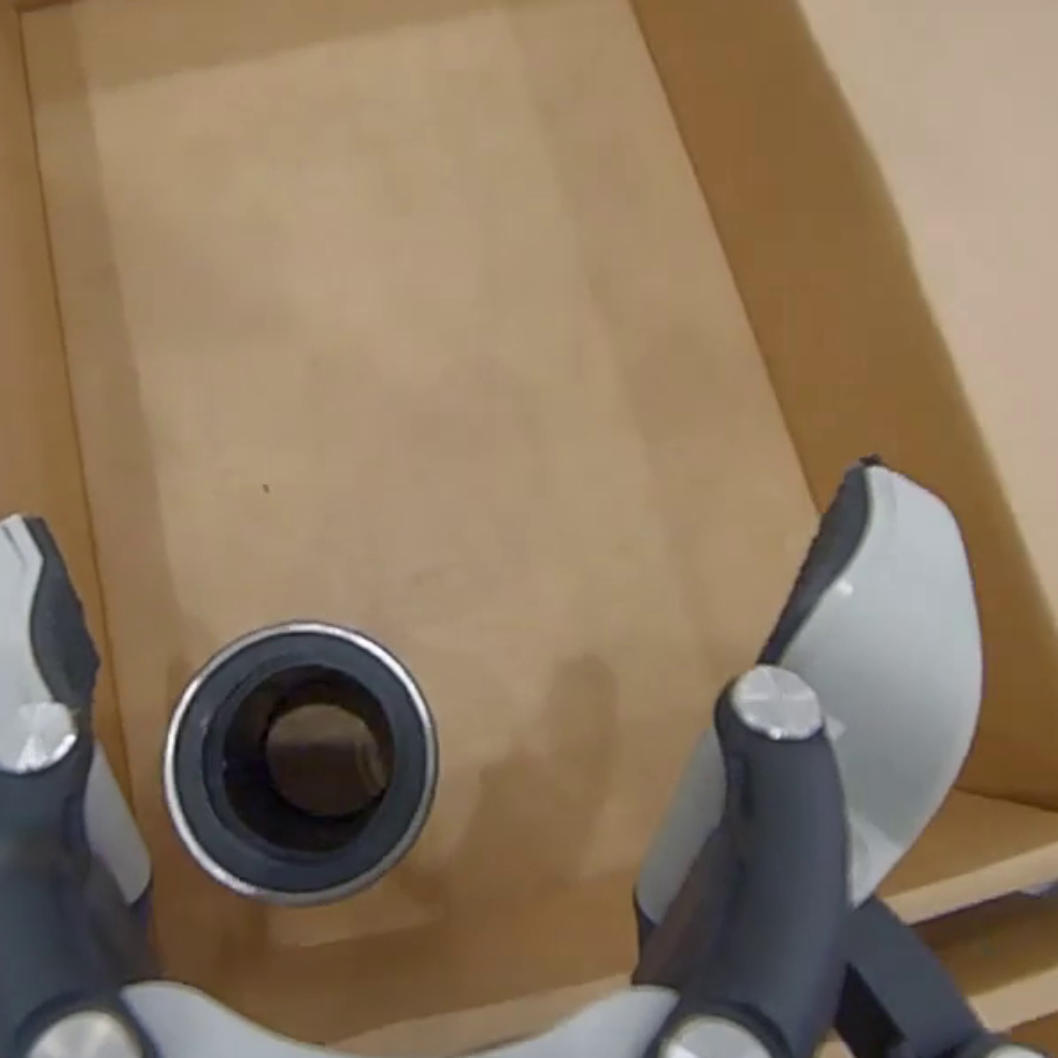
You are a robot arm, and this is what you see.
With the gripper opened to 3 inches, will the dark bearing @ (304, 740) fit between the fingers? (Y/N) Y.
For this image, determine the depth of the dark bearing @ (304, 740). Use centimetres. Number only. 21.6
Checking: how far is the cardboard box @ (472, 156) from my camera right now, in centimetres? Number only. 26.4
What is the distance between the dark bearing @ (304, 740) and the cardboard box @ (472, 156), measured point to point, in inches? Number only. 7.1
